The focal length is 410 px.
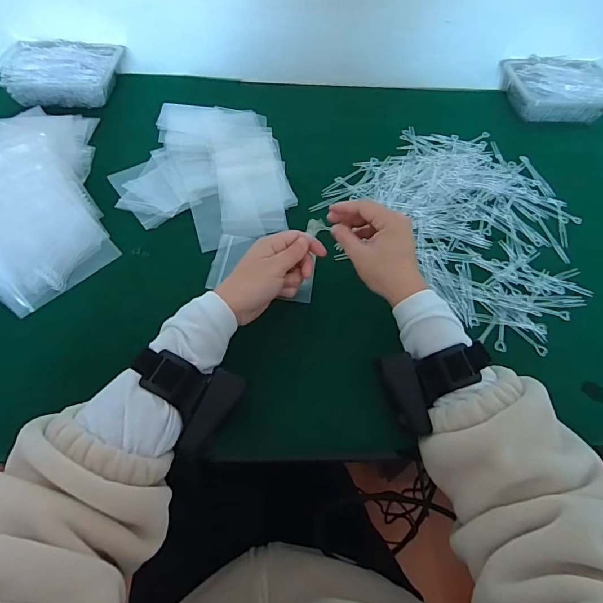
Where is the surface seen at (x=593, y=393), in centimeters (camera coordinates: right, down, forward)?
(29.9, 8.9, 41.9)

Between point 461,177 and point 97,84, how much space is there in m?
0.562

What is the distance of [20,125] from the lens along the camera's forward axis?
1.705 ft

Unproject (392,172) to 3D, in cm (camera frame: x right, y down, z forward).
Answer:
(13.4, -19.2, 56.6)

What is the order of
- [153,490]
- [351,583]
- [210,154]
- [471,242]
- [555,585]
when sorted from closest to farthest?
[555,585]
[153,490]
[351,583]
[471,242]
[210,154]

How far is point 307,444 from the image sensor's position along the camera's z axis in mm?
514

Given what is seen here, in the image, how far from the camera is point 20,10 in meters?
0.835

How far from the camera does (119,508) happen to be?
1.059 ft

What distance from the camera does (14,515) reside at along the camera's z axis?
0.989 feet

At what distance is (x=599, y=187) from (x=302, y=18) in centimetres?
59.2

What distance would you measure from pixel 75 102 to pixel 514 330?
69.7 centimetres

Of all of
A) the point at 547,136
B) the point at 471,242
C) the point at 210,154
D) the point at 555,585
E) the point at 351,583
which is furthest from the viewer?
the point at 547,136

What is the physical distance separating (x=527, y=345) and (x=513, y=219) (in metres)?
0.186

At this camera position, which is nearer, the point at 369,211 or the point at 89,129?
the point at 369,211

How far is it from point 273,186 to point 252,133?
0.108 m

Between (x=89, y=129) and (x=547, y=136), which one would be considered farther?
(x=547, y=136)

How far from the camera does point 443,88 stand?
2.258ft

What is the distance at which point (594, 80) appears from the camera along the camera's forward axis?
1.975 feet

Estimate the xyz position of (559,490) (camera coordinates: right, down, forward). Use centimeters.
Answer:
(18.7, 13.2, 30.7)

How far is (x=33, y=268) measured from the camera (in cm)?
45.6

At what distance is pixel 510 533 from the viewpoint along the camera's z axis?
0.322m

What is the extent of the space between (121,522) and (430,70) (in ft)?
2.517

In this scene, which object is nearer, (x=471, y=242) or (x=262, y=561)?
(x=262, y=561)
